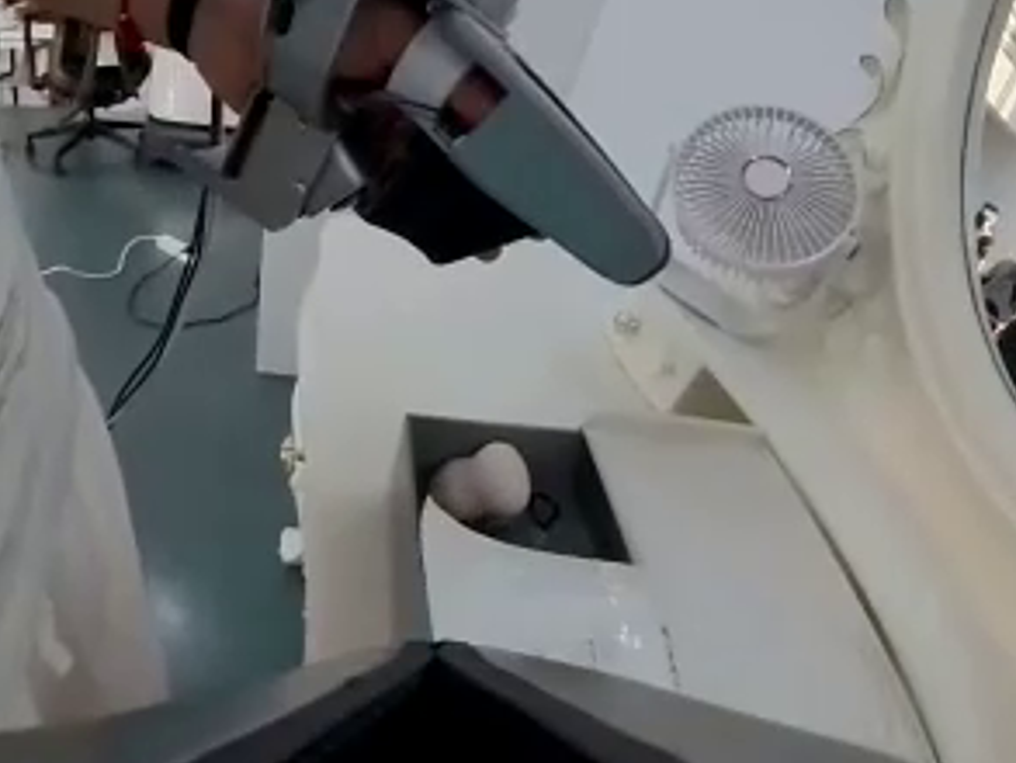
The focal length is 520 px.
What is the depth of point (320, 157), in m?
0.172
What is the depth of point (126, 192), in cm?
202.5
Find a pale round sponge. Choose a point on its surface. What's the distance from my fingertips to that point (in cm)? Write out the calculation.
Where the fingertips would meet: at (404, 633), depth ≈ 10.7 cm
Pale round sponge: at (480, 483), depth ≈ 28.0 cm
Forward = object depth - fingertip depth = 28.0 - 10.7 = 17.3 cm
Right of the fingertips ≈ 3.0 cm
Down from the fingertips ≈ -0.1 cm
Total distance = √(forward² + right² + down²) = √(17.3² + 3.0² + (-0.1)²) = 17.6 cm
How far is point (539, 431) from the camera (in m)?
0.297
